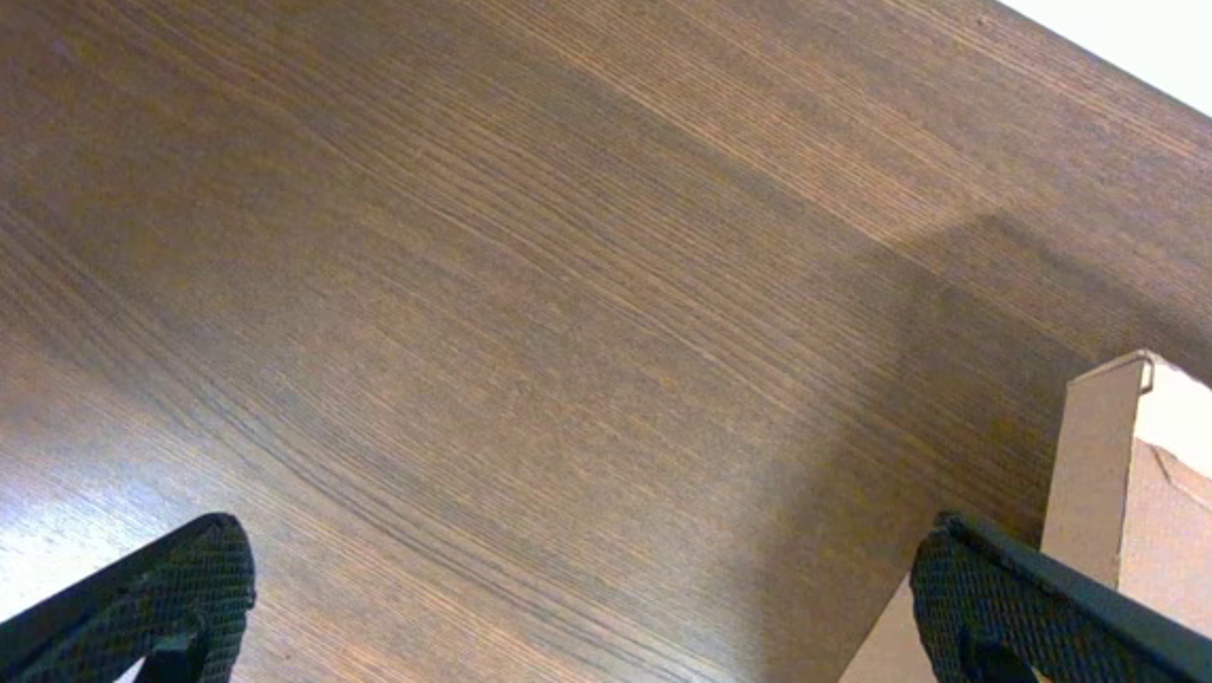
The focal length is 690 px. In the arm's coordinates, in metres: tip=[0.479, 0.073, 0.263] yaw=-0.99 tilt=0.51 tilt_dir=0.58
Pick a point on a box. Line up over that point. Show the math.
Box: at (1160, 480)
Where the gripper would land: (593, 392)
Gap right in the image ≈ 0.267 m
Gap up in the image ≈ -0.036 m
Image right, in the arm's axes = (cos(yaw), sin(yaw)) = (cos(-0.99), sin(-0.99)) = (0.549, -0.836)
Image up, in the arm's axes = (-sin(yaw), cos(yaw)) = (0.836, 0.549)
Move = gap right × image right + gap up × image up = 0.267 × (0.549, -0.836) + (-0.036) × (0.836, 0.549) = (0.116, -0.243) m
Target = tip + move = (0.479, 0.073) + (0.116, -0.243) = (0.595, -0.170) m
Length of the move = √(0.116² + (-0.243)²) = 0.269 m
Lined up already (within 0.02 m)? 0.269 ≥ 0.02, so no
